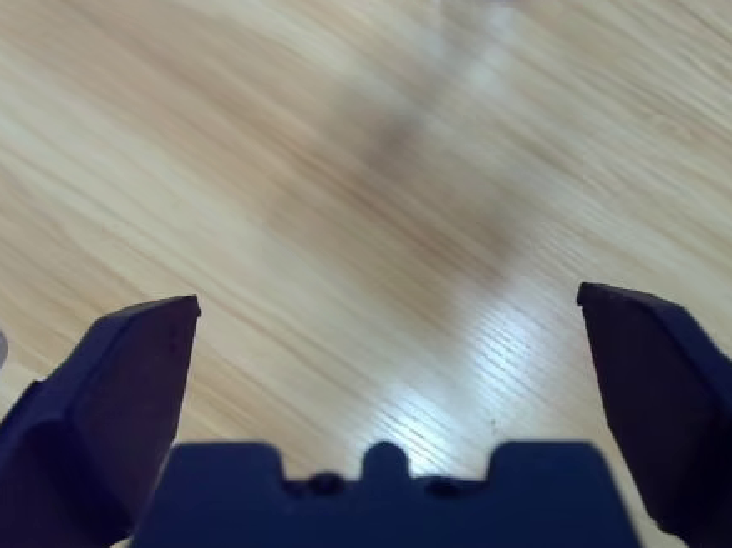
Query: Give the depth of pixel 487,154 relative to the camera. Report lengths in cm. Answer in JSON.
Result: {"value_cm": 24.0}
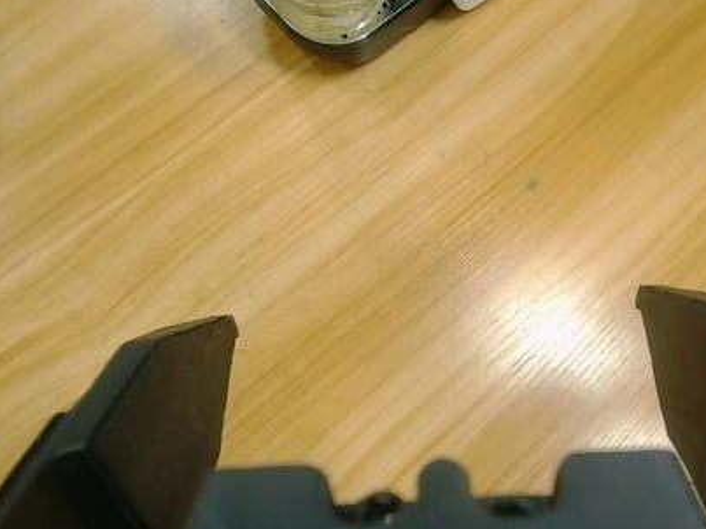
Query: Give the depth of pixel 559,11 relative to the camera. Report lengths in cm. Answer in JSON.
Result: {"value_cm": 34.6}
